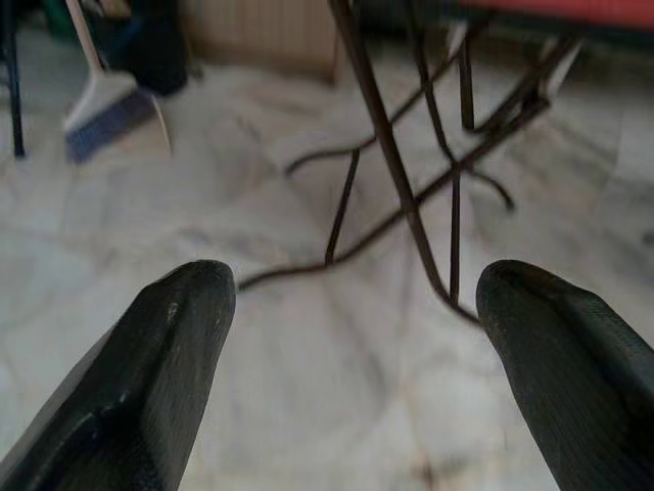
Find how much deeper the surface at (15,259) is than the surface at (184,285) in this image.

around 34.2 inches

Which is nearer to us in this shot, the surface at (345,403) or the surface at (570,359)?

the surface at (570,359)

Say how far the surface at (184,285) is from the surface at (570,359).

around 2.7 inches

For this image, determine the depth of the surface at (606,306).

around 2.7 inches

